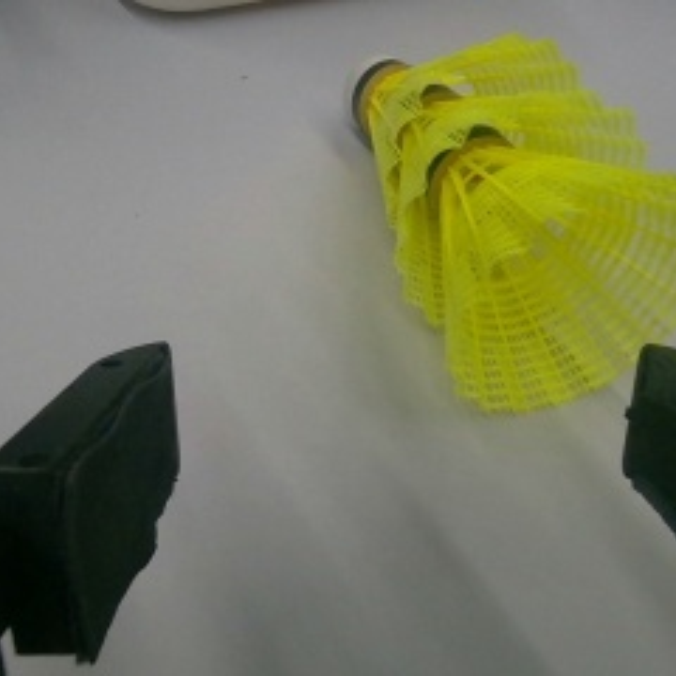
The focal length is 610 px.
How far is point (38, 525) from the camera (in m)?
0.062
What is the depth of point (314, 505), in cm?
13.1
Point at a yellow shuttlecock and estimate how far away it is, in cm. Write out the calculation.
Position in the image: (561, 302)
Endpoints: (504, 40), (602, 384)
Apparent size = √((602 - 504)² + (384 - 40)²) = 358 px
Real size ≈ 9.2 cm
Depth = focal length × real size / apparent size = 610 × 9.2 / 358 = 15.7 cm
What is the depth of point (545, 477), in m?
0.141
